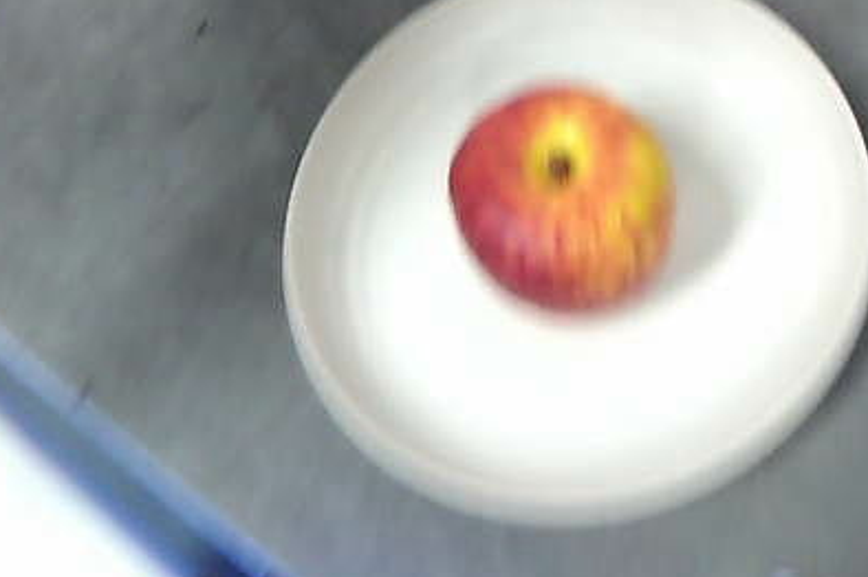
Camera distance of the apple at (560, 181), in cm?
Approximately 29 centimetres
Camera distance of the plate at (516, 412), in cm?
Approximately 35 centimetres
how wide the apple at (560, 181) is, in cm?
Approximately 7 centimetres
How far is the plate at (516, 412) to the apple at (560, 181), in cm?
Approximately 9 centimetres
